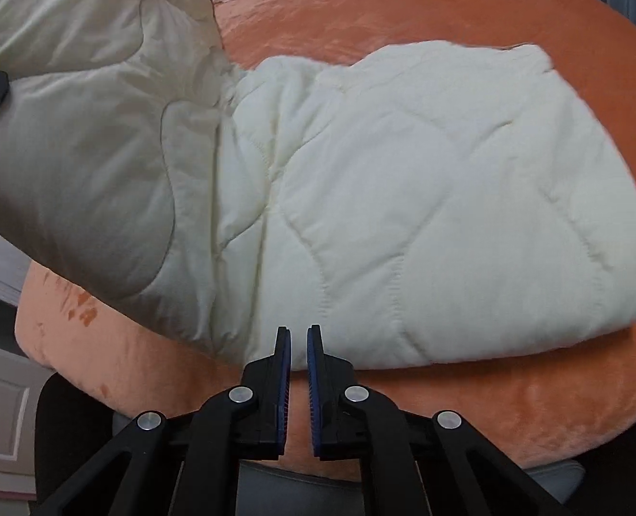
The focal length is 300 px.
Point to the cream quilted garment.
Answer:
(420,191)

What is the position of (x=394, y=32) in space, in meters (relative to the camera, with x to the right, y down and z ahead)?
(0.124, -0.349, 0.354)

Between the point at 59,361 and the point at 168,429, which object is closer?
the point at 168,429

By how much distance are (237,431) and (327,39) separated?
0.53 meters

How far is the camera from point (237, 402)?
0.232 feet

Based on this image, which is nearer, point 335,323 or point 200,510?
point 200,510

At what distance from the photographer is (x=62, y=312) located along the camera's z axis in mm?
296

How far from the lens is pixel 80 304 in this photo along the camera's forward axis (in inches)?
11.35

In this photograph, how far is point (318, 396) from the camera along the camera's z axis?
0.259 feet

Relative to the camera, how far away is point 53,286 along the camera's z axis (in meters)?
0.33

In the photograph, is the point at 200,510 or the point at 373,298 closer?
the point at 200,510

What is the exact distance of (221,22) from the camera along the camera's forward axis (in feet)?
2.32

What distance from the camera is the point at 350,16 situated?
1.413ft

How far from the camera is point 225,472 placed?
4.8 cm

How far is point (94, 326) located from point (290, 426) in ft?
0.83

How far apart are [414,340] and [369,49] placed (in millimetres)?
396

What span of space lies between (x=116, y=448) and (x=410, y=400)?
6.33 inches

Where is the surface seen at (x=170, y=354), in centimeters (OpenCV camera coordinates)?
(-12.5, 8.2, 22.3)
